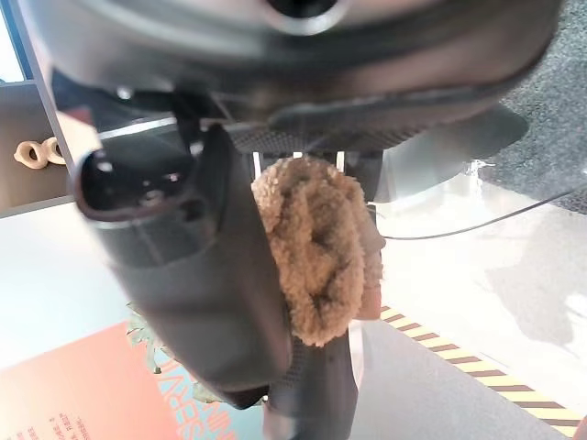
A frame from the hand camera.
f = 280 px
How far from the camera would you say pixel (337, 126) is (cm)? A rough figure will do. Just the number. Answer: 6
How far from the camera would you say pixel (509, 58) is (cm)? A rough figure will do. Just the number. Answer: 5
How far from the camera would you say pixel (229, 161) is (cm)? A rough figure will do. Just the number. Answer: 6
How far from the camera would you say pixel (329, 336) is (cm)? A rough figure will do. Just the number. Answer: 9
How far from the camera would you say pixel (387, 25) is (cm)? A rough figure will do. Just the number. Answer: 5
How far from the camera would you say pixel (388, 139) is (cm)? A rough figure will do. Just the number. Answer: 7
